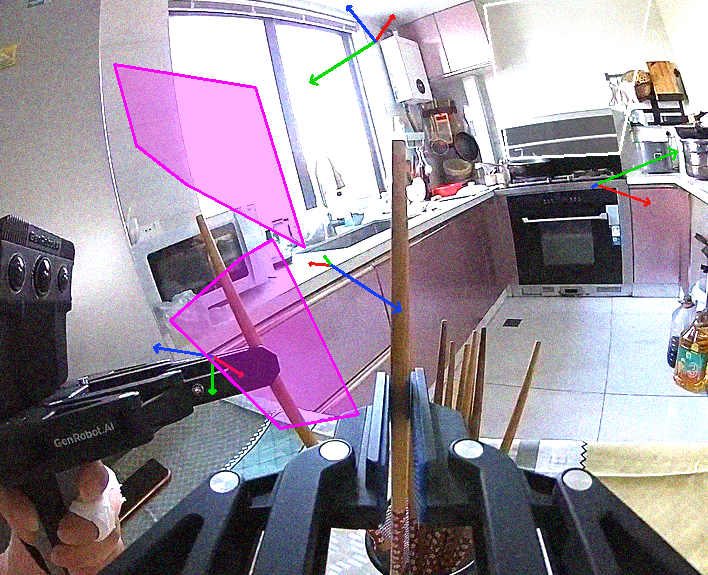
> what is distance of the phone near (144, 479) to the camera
0.4 m
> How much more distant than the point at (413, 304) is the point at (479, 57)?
0.6 m
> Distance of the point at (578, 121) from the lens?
1.9 m
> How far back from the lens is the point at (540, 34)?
1.9 m
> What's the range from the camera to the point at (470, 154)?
2.6 m
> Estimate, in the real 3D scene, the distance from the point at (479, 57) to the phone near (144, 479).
2.8 m
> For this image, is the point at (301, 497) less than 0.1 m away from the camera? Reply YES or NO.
YES
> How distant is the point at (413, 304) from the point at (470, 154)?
1.7 m
